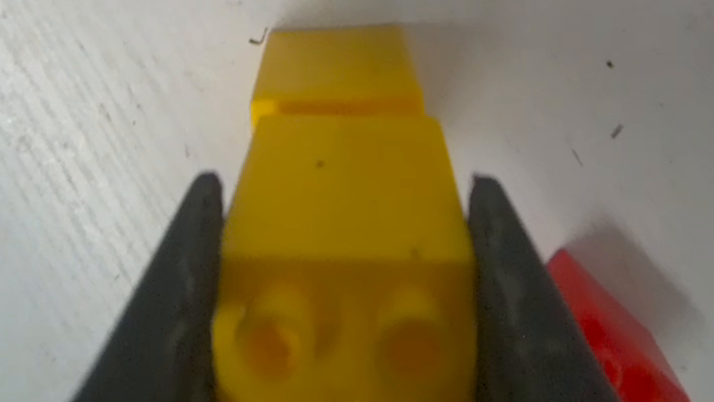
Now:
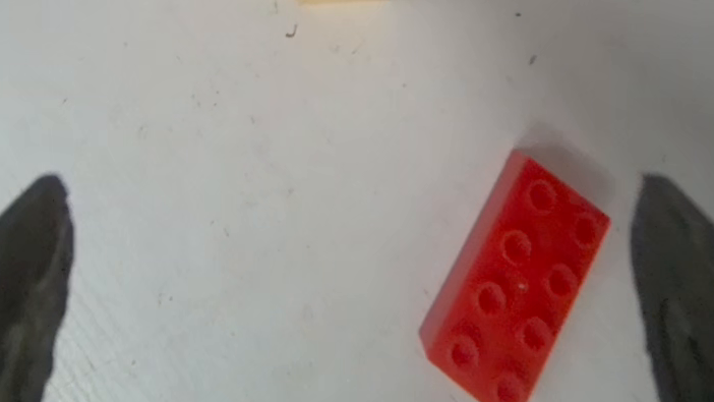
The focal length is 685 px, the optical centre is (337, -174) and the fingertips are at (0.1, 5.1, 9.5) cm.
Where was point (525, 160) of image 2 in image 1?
[569, 262]
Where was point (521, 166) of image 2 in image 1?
[565, 271]
